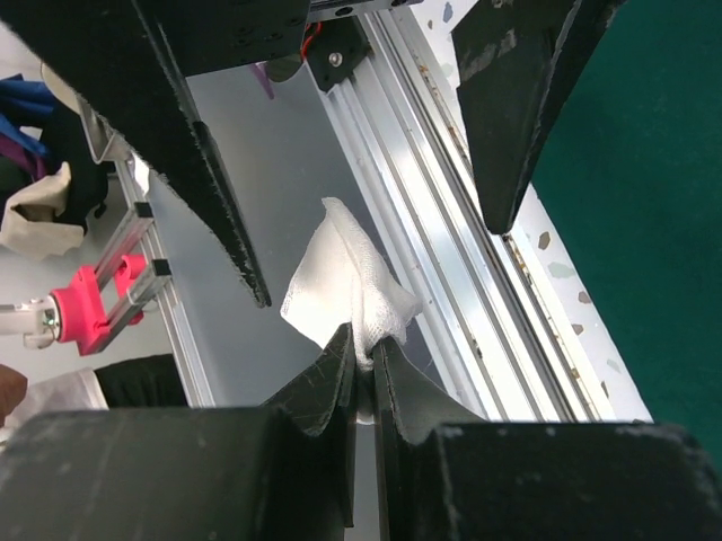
Looking through the camera, the point at 358,165 is about 0.446 m away.
As the crow flies, the point at 437,98 to the point at 104,173 is 1.794 m.
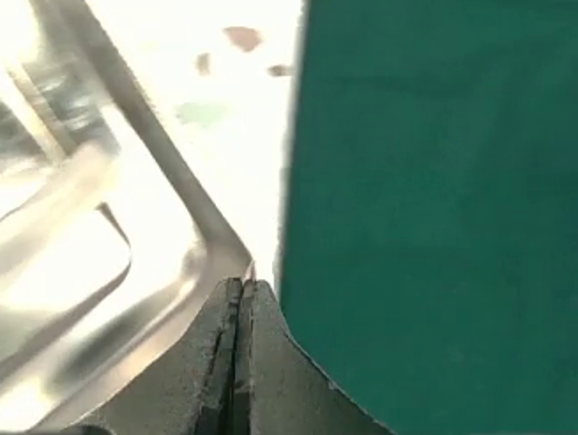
Looking through the camera, the point at 18,161 is about 0.257 m away.
As the crow flies, the point at 193,43 to the point at 310,152 is 0.076 m.
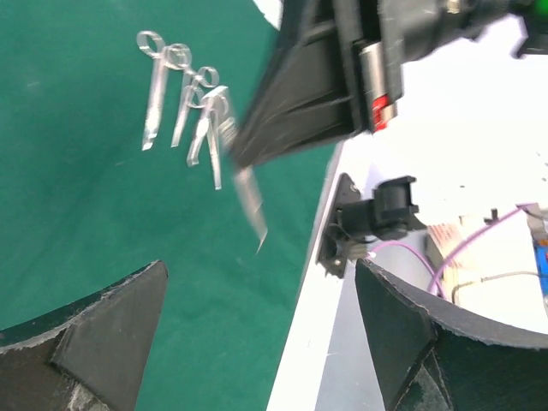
Looking through the camera, the point at 460,391 is about 0.066 m away.
As the crow flies, the point at 325,320 to the point at 460,391 is 0.469 m.
